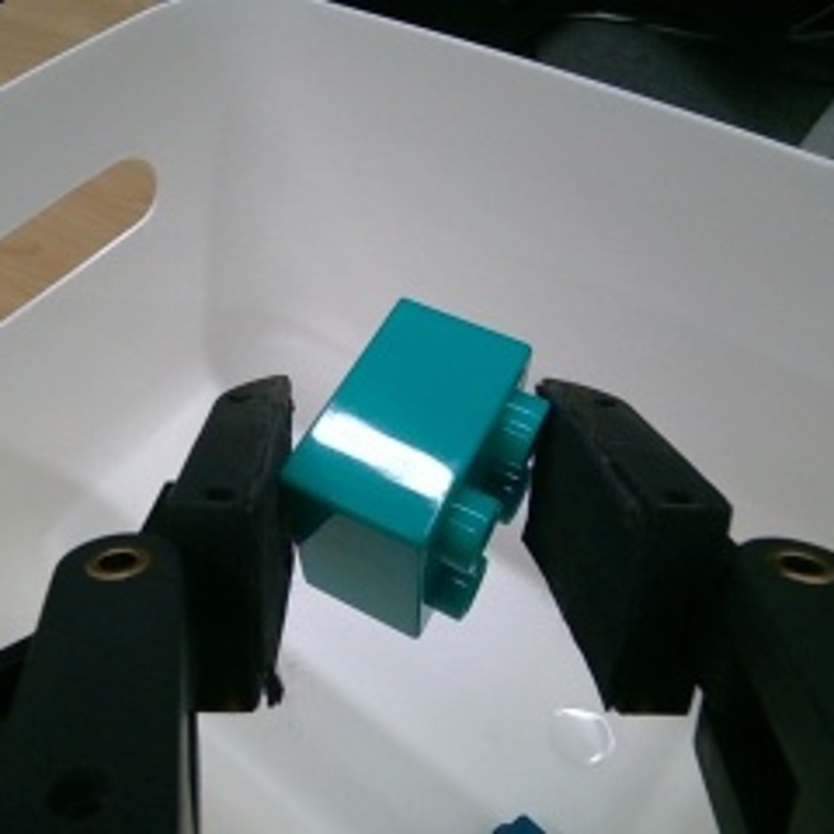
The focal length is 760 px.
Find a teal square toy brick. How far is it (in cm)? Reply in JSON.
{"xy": [408, 463], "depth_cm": 9.1}
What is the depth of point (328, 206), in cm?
27.4
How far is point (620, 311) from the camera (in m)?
0.223
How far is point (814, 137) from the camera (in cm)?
142.7
